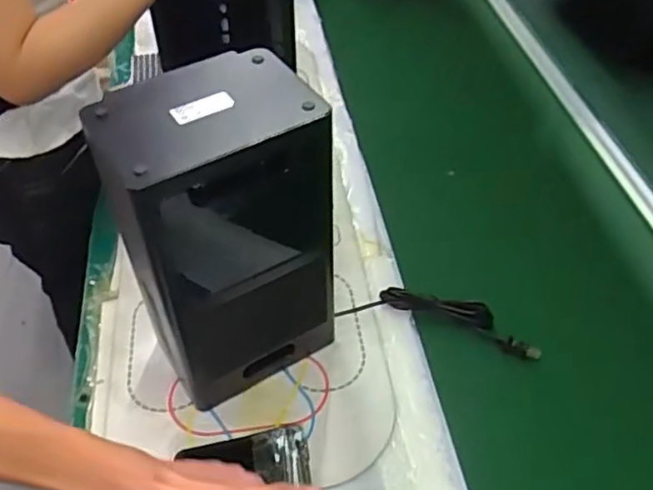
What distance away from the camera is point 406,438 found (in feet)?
2.411

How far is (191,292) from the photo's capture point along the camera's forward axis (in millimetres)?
649

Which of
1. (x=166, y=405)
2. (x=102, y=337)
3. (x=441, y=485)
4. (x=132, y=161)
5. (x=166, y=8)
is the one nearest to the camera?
(x=132, y=161)

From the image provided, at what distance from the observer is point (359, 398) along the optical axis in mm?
772

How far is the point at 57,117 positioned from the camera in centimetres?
91.1

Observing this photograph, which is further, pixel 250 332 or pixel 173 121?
pixel 250 332

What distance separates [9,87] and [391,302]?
1.793 feet

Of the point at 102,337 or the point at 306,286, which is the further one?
the point at 102,337

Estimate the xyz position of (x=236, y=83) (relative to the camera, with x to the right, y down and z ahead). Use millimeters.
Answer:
(-82, -147, 595)

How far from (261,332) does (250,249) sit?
127 mm

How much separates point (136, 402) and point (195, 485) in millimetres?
372

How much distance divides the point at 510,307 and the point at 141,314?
137.1 centimetres

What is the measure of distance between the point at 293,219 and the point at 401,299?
11.48 inches

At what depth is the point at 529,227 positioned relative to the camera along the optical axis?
1807 mm

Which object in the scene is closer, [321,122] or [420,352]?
[321,122]

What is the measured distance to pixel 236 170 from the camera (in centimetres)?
54.2

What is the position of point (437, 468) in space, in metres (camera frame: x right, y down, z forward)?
(0.121, 0.243, 0.708)

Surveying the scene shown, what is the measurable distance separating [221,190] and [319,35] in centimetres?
78.3

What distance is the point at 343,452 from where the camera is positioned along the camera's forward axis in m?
0.722

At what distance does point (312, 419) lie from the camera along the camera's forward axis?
751 millimetres

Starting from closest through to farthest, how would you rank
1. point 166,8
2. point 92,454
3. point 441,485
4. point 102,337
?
point 92,454
point 441,485
point 102,337
point 166,8

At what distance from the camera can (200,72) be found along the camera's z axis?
60.5cm

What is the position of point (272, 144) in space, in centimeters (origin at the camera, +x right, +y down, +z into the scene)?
(-4.5, -8.4, 54.8)
